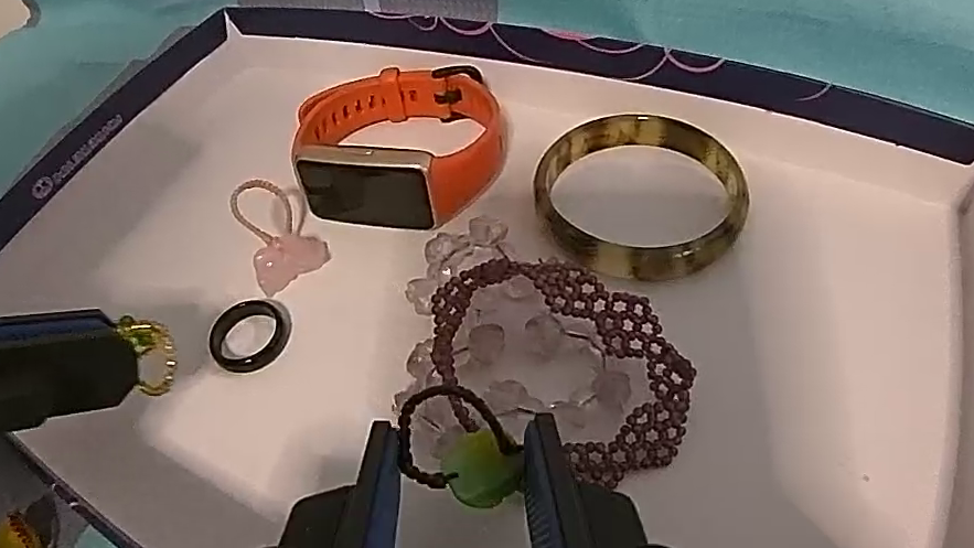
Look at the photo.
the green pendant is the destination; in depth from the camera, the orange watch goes closer
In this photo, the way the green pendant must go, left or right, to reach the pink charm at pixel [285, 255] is left.
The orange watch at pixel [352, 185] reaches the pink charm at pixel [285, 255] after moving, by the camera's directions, 2.1 cm to the left, 2.0 cm down and 0.6 cm forward.
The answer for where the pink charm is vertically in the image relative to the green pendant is up.
